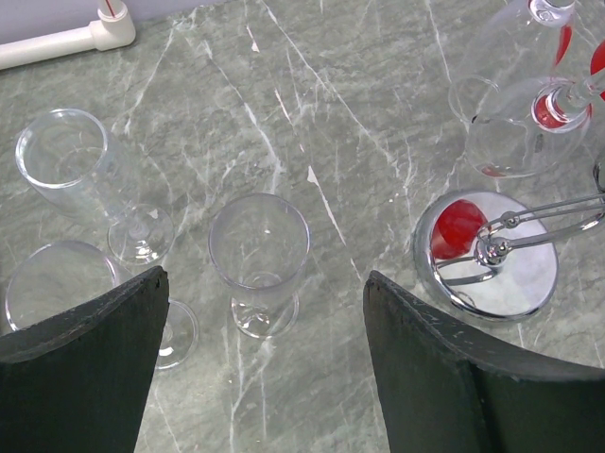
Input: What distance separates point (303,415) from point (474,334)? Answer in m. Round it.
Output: roughly 0.32m
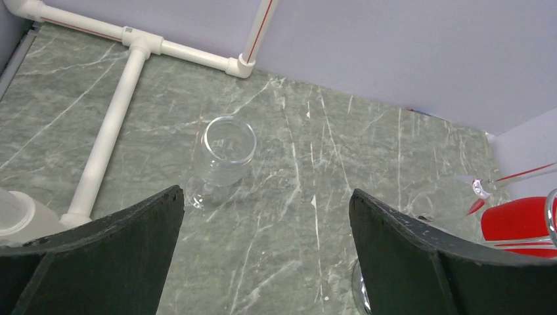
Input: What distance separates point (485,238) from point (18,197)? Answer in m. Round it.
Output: roughly 0.54m
